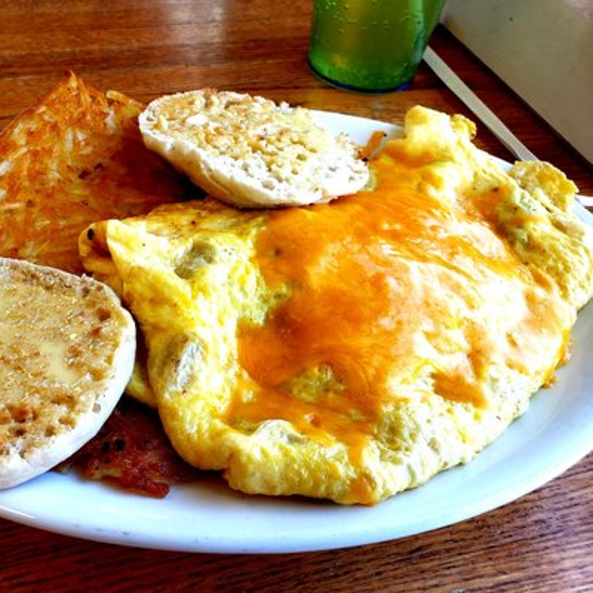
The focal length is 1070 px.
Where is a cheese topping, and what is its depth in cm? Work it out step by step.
Pixel: (389, 309)
Endpoints: (240, 356), (534, 270)
Size in the image = sqrt((534 - 240)**2 + (356 - 270)**2) = 306 px
Actual size ~ 10.2 cm
Depth = focal length * actual size / size in the image = 1070 * 10.2 / 306 = 35.7 cm
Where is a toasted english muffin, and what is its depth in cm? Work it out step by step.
Pixel: (251, 148)
Endpoints: (138, 119), (366, 181)
Size in the image = sqrt((366 - 138)**2 + (181 - 119)**2) = 236 px
Actual size ~ 8.9 cm
Depth = focal length * actual size / size in the image = 1070 * 8.9 / 236 = 40.4 cm
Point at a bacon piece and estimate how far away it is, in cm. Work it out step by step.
Pixel: (134, 452)
Endpoints: (94, 438), (194, 476)
Size in the image = sqrt((194 - 94)**2 + (476 - 438)**2) = 107 px
Actual size ~ 3.3 cm
Depth = focal length * actual size / size in the image = 1070 * 3.3 / 107 = 33.0 cm
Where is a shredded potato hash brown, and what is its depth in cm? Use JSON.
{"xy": [45, 184], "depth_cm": 41.4}
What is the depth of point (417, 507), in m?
0.318
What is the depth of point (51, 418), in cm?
31.7
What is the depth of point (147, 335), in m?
0.352
